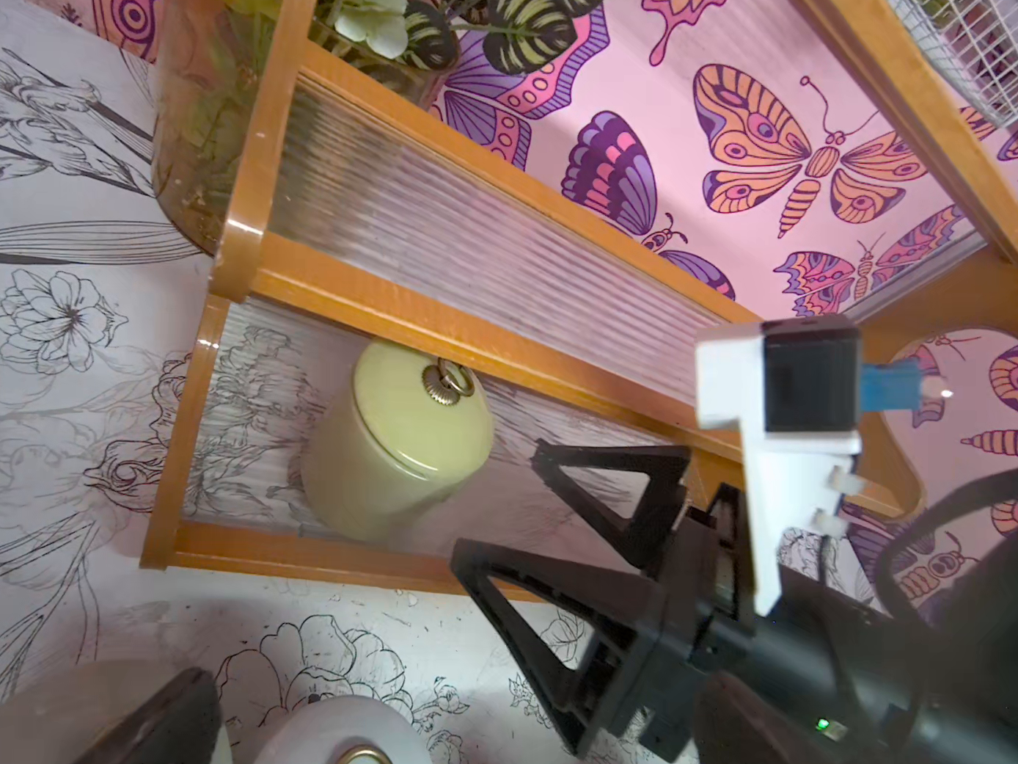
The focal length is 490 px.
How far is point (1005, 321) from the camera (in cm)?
34.5
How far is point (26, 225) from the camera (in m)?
0.281
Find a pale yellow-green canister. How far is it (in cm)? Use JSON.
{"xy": [402, 438], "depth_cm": 21.9}
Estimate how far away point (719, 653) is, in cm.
15.5
